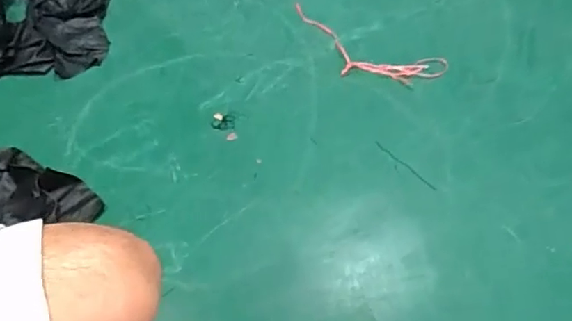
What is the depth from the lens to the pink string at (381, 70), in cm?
113.8
